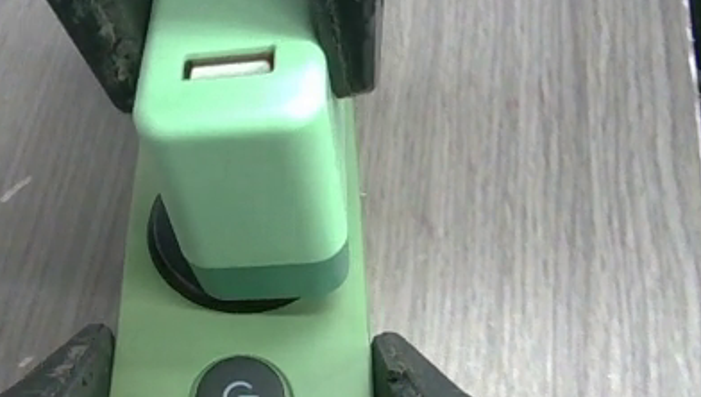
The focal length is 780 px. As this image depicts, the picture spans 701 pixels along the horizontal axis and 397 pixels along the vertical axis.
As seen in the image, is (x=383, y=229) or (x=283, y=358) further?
(x=383, y=229)

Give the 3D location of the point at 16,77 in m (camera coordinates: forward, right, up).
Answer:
(0.214, -0.095, 0.035)

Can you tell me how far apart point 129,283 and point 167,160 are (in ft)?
0.151

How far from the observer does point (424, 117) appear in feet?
0.704

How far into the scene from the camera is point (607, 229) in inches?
7.85

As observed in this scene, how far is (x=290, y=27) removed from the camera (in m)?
0.105

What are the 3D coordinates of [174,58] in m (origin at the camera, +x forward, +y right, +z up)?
(0.102, -0.023, 0.019)

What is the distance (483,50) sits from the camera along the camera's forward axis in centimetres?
22.8

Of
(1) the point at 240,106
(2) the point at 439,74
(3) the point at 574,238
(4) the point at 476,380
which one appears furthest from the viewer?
(2) the point at 439,74

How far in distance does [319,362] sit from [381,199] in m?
0.075

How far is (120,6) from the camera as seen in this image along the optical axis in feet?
0.328

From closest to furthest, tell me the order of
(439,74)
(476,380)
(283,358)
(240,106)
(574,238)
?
(240,106), (283,358), (476,380), (574,238), (439,74)

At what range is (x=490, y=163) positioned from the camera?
0.681ft

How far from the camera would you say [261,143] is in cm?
9.8

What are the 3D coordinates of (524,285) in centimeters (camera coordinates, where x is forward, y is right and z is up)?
(19.0, 4.1, -2.1)

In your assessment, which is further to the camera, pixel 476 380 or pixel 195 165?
pixel 476 380

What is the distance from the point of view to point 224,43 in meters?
0.103

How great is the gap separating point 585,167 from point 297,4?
0.404 feet

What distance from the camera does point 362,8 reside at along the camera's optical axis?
0.100 metres

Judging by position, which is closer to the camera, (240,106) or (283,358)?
(240,106)

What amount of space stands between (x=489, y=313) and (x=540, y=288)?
0.048ft

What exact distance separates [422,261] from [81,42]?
110mm
